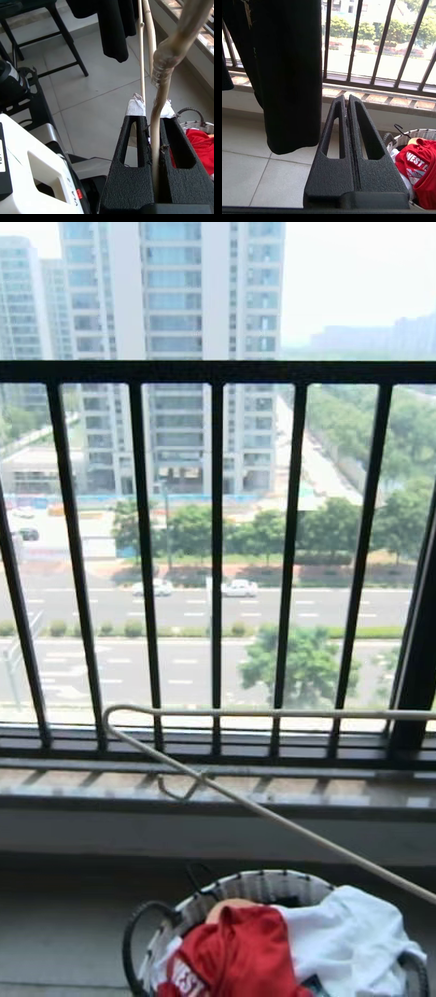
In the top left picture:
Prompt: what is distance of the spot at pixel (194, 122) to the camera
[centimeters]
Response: About 76.5 cm

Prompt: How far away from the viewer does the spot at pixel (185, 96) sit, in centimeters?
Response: About 119.8 cm

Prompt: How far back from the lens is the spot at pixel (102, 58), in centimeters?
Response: About 149.1 cm

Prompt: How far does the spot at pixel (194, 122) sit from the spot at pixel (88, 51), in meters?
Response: About 1.019 m

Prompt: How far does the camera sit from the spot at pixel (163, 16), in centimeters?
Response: About 133.5 cm

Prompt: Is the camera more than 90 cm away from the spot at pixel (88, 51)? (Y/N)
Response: Y

